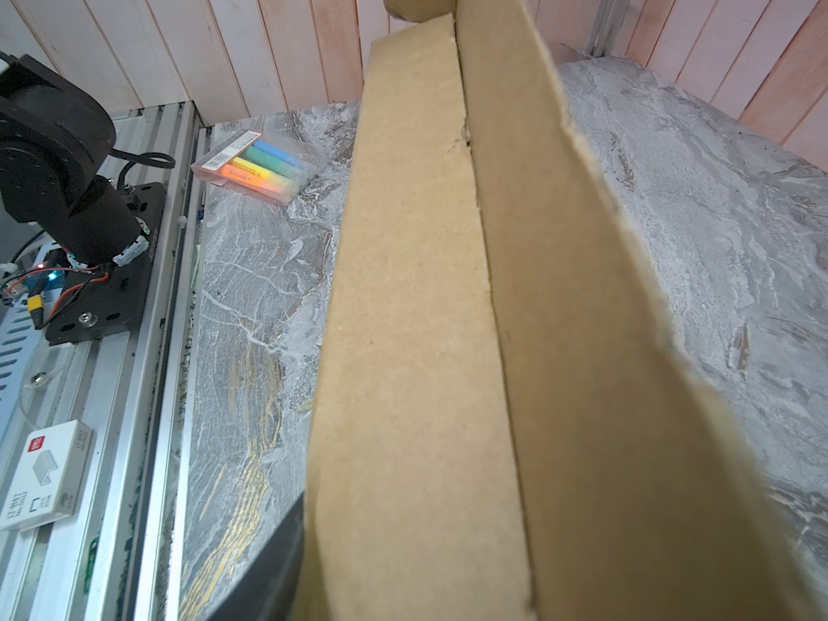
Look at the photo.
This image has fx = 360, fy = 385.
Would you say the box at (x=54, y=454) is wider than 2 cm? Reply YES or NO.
YES.
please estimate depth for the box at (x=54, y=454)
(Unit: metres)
~0.236 m.
